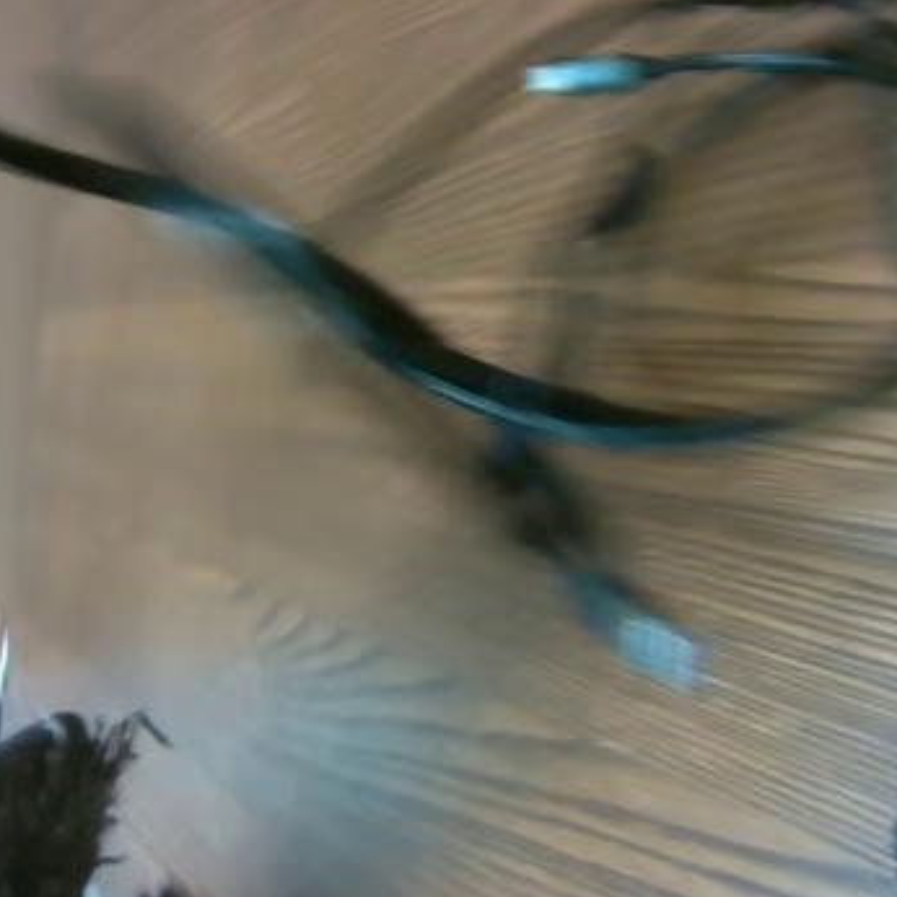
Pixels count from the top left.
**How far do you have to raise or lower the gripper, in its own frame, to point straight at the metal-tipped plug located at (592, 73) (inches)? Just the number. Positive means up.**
2.8

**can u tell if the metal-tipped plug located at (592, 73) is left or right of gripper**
right

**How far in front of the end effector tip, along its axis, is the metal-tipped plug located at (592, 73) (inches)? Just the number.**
10.7

